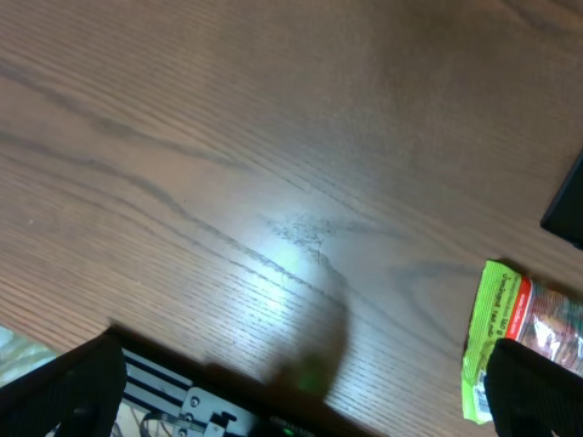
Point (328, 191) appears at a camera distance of 33.5 cm.
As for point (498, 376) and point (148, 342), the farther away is point (148, 342).
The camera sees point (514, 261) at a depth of 31.7 cm.
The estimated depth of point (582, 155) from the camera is 29.3 cm.
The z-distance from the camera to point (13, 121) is 37.7 cm.
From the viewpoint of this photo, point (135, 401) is 38.8 cm away.
